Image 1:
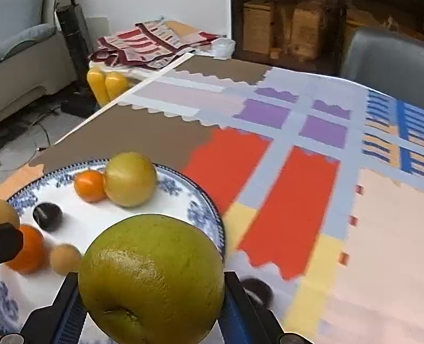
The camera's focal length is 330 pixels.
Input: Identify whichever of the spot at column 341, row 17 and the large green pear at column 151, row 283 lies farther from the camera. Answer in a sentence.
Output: The spot at column 341, row 17 sits farther back.
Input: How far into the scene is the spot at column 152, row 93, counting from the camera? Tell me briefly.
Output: About 499 millimeters.
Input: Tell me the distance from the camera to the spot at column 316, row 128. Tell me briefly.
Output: Somewhere near 425 millimeters.
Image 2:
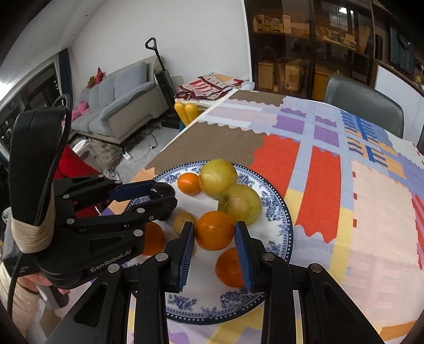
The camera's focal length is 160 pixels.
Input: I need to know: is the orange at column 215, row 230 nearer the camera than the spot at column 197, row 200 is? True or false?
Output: true
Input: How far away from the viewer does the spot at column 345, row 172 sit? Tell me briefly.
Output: Roughly 216 millimeters from the viewpoint.
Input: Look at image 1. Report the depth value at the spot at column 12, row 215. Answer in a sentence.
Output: It's roughly 134 millimeters from the lens.
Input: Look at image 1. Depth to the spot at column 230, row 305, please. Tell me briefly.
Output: About 93 millimeters from the camera.
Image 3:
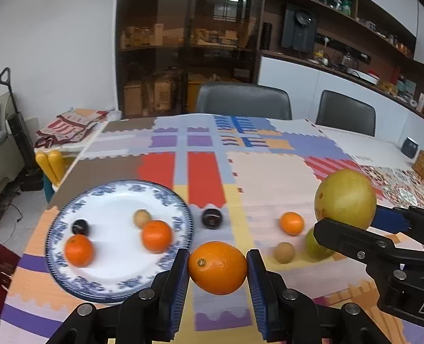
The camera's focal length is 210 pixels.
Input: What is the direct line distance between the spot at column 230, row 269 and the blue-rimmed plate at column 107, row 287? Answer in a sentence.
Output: My estimate is 174 millimeters.
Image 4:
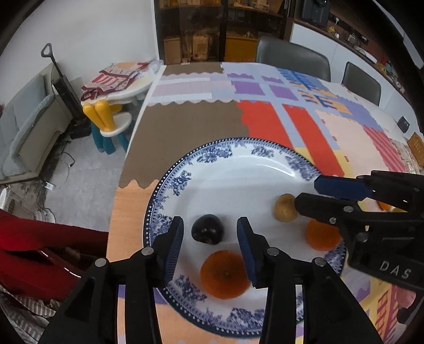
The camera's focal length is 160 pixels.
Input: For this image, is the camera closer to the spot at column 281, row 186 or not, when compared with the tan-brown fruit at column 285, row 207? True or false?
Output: false
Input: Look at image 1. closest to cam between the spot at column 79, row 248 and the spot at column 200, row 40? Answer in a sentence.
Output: Pretty sure it's the spot at column 79, row 248.
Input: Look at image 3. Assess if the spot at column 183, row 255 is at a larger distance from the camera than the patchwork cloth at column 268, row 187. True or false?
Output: false
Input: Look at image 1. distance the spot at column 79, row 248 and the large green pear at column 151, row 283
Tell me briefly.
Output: 201 millimeters
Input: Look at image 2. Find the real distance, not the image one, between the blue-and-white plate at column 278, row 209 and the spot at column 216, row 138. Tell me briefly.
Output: Somewhere around 193 millimeters.
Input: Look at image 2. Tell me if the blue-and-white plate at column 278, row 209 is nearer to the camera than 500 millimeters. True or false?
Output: true
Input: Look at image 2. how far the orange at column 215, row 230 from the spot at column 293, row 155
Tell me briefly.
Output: Close to 214 millimeters.
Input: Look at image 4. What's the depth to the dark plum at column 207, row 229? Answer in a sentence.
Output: It's roughly 129 millimeters from the lens.
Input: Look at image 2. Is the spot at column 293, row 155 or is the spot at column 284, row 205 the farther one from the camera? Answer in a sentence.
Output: It's the spot at column 293, row 155.
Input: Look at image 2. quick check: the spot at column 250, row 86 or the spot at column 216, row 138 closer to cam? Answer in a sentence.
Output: The spot at column 216, row 138 is nearer.
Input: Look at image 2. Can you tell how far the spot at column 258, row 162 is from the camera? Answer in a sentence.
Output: I'd estimate 257 millimeters.
